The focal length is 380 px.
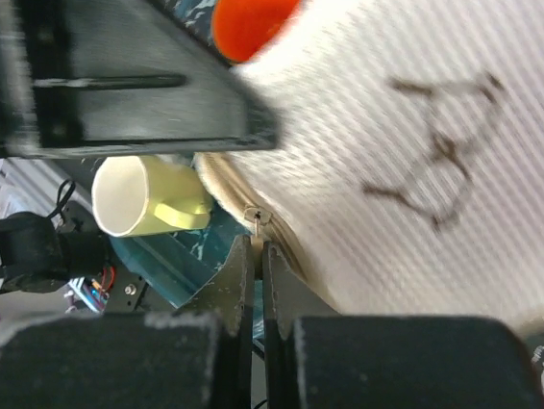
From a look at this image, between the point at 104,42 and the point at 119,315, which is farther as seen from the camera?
the point at 104,42

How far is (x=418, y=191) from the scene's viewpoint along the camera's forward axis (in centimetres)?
13.3

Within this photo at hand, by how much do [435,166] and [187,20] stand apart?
0.442 metres

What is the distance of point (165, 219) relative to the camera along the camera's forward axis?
34.4 centimetres

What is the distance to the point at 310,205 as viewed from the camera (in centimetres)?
13.9

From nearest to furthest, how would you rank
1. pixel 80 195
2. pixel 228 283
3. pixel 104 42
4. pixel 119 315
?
1. pixel 119 315
2. pixel 228 283
3. pixel 104 42
4. pixel 80 195

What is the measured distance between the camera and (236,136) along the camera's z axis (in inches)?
5.08

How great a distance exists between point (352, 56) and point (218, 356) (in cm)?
11.1

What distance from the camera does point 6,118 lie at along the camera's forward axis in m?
0.120

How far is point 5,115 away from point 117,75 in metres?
0.039

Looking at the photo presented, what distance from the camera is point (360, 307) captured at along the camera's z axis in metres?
0.148

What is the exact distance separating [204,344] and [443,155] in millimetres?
119

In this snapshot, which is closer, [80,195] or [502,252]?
[502,252]

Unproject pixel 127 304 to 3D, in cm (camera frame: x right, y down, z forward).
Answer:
(-19.3, 13.3, 49.8)

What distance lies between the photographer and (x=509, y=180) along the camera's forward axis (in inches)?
5.05

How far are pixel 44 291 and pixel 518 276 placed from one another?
0.482 meters

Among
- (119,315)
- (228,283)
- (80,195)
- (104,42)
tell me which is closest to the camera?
(119,315)

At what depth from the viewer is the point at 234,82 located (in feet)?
0.407

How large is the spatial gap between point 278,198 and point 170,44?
0.209ft

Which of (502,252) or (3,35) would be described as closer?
(3,35)

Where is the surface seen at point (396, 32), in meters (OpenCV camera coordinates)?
(0.040, -0.055, 0.120)

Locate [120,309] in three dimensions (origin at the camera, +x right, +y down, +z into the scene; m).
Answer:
(-0.205, 0.142, 0.504)

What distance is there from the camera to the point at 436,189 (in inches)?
5.21
